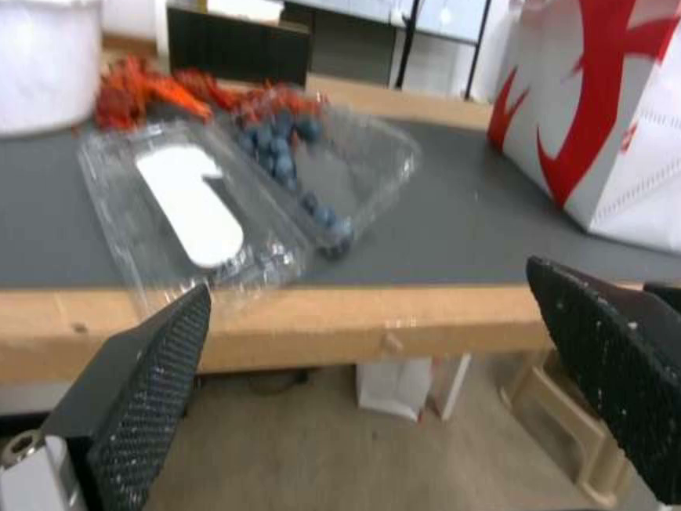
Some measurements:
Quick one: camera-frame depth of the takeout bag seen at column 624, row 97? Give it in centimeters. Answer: 37.0 centimeters
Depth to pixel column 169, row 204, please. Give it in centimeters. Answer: 24.8 centimeters
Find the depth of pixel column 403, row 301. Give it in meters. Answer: 0.259 meters
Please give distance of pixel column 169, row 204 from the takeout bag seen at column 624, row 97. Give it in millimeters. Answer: 418 millimeters
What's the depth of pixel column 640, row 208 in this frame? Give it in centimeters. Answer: 39.6 centimeters
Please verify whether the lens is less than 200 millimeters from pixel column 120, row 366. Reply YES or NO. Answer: YES
